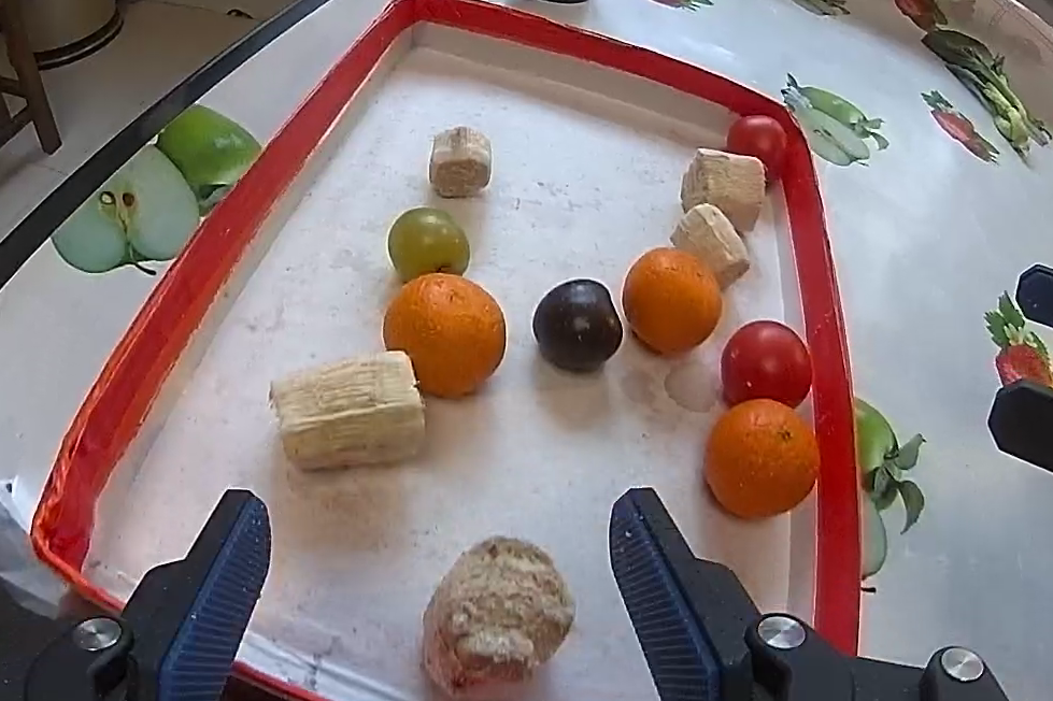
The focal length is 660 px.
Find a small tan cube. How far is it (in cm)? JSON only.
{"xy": [461, 159], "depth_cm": 23.2}
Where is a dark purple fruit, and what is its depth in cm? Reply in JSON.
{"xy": [575, 325], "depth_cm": 19.5}
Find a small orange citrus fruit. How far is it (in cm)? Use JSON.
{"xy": [444, 319], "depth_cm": 17.8}
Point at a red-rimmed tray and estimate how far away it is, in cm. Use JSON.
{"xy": [109, 451], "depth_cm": 15.3}
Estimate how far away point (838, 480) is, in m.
0.17
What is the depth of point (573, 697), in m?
0.15
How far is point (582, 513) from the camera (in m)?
0.18
